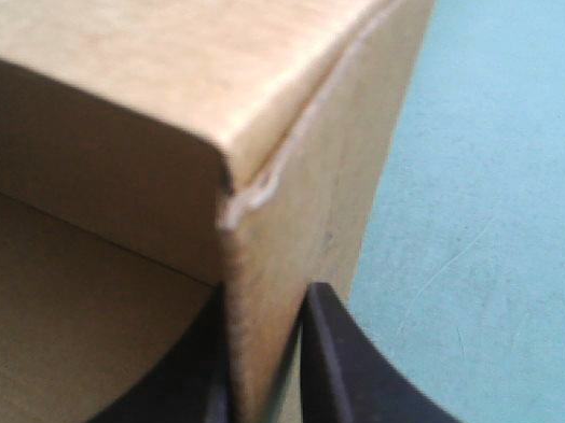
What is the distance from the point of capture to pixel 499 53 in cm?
38.2

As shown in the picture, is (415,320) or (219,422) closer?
(219,422)

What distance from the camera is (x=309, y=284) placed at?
4.44 inches

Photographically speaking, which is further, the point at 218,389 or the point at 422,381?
the point at 422,381

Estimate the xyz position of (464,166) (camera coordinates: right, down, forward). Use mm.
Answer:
(108, -27, 321)

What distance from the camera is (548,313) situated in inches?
10.62

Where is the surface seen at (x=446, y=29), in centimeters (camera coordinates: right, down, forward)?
(12.3, -13.6, 39.6)

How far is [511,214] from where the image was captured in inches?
11.93

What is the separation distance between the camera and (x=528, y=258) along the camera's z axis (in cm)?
28.7

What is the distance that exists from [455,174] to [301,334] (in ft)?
0.755

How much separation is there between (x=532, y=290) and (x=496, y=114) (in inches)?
4.91

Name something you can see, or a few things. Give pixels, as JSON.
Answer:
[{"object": "wall", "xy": [290, 215]}]

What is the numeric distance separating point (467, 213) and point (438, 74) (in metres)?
0.116

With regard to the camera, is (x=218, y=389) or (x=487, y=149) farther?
(x=487, y=149)

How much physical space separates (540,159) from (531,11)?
155mm

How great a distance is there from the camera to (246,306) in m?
0.072

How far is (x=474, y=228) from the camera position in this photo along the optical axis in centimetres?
29.6

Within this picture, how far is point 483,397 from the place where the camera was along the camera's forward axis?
246mm
